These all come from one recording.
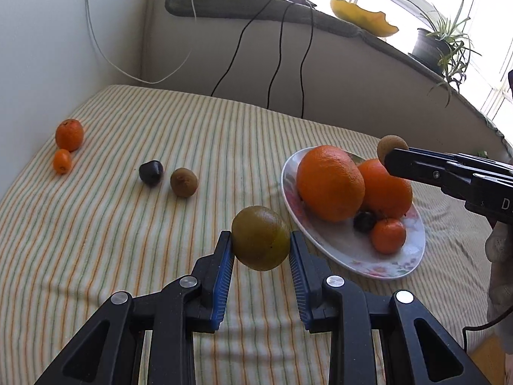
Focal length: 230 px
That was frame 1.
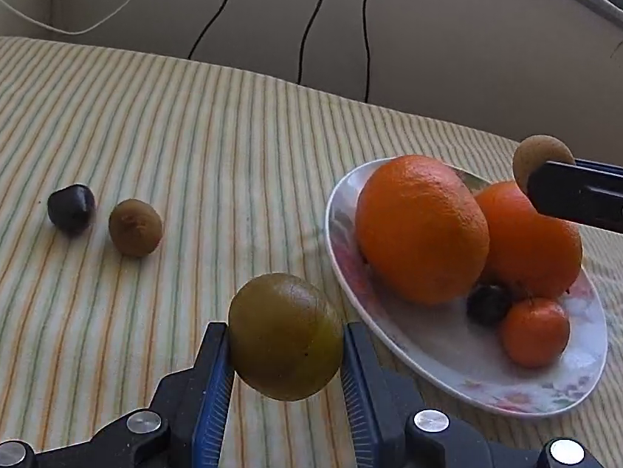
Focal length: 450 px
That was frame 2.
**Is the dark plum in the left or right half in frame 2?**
right

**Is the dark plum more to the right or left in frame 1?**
right

